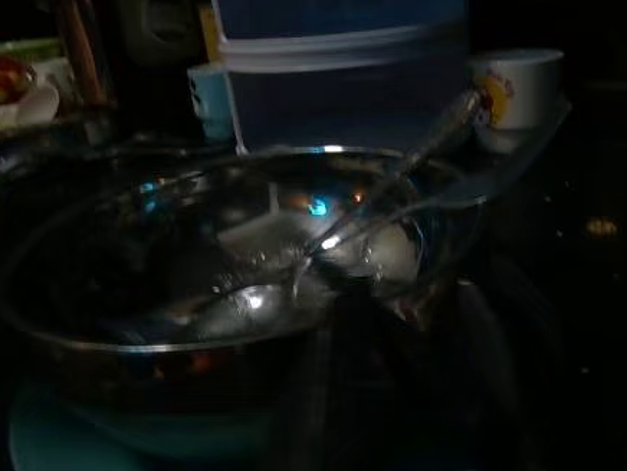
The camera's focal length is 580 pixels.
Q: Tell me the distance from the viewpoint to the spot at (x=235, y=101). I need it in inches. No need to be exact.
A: ~21 inches
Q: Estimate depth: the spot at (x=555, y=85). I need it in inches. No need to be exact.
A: ~19 inches
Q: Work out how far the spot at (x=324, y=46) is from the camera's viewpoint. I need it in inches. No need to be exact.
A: ~18 inches
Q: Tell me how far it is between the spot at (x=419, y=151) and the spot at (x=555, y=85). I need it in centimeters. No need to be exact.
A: ~30 centimeters
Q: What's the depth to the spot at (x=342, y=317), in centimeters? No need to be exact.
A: ~10 centimeters
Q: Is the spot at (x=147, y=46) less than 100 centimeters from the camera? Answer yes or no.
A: Yes
